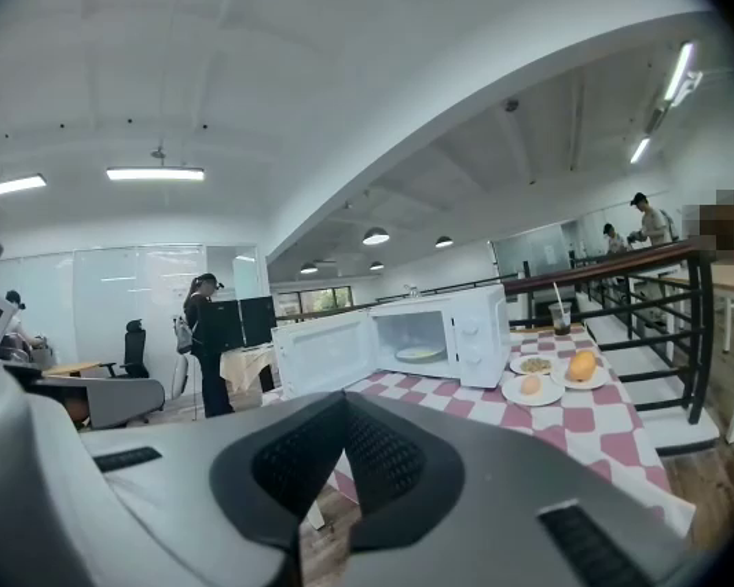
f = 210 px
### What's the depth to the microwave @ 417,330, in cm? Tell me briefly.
The camera is separated from the microwave @ 417,330 by 92.4 centimetres.

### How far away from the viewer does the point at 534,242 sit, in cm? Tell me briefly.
From where the picture was taken, the point at 534,242 is about 373.2 centimetres away.

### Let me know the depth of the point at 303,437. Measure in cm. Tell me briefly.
Seen from the camera, the point at 303,437 lies at a depth of 6.9 centimetres.

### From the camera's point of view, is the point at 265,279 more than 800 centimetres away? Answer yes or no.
no

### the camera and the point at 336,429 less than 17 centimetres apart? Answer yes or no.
yes

